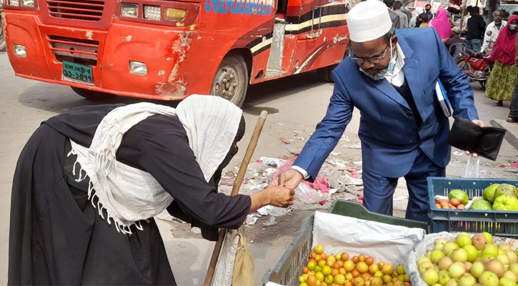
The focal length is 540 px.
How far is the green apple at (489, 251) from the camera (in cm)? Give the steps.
Edge pixels: (481, 251), (498, 251)
Physical size ≈ 6.8 cm
Size in the image = 498 - 481 = 17 px
Distance from the camera = focal length * physical size / size in the image = 540 * 6.8 / 17 = 216.0 cm
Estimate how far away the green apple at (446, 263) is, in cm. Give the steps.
Edge pixels: (449, 257), (440, 269)
Physical size ≈ 6.1 cm
Size in the image = sqrt((449 - 440)^2 + (269 - 257)^2) = 15 px
Distance from the camera = focal length * physical size / size in the image = 540 * 6.1 / 15 = 219.6 cm
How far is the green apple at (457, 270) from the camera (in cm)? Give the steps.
Edge pixels: (448, 270), (466, 270)
Physical size ≈ 7.2 cm
Size in the image = 466 - 448 = 18 px
Distance from the camera = focal length * physical size / size in the image = 540 * 7.2 / 18 = 216.0 cm
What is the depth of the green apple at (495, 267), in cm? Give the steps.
Edge pixels: (486, 262), (504, 272)
Physical size ≈ 8.1 cm
Size in the image = sqrt((504 - 486)^2 + (272 - 262)^2) = 21 px
Distance from the camera = focal length * physical size / size in the image = 540 * 8.1 / 21 = 208.3 cm
